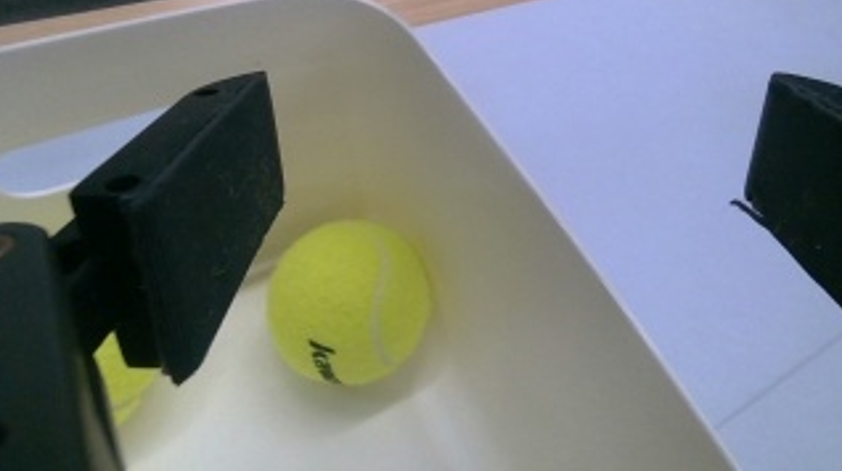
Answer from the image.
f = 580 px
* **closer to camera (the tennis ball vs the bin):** the bin
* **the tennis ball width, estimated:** 68 mm
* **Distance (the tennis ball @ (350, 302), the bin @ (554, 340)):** 87 mm
